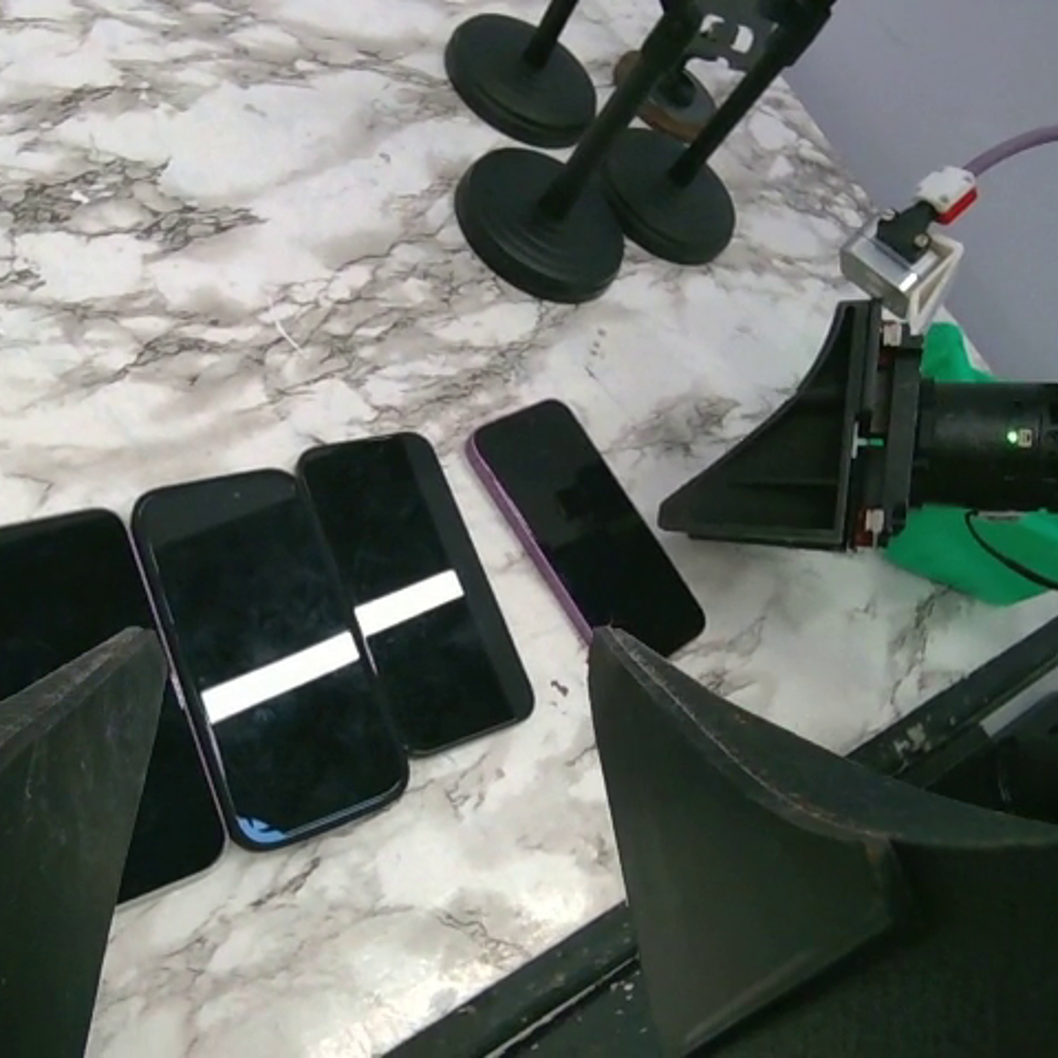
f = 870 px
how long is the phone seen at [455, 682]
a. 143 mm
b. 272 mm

a. 143 mm

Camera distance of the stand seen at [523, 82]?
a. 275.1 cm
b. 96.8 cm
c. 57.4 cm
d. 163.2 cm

c. 57.4 cm

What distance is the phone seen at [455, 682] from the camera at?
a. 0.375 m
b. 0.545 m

a. 0.375 m

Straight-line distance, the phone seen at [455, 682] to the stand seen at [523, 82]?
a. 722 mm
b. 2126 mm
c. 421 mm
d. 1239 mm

c. 421 mm

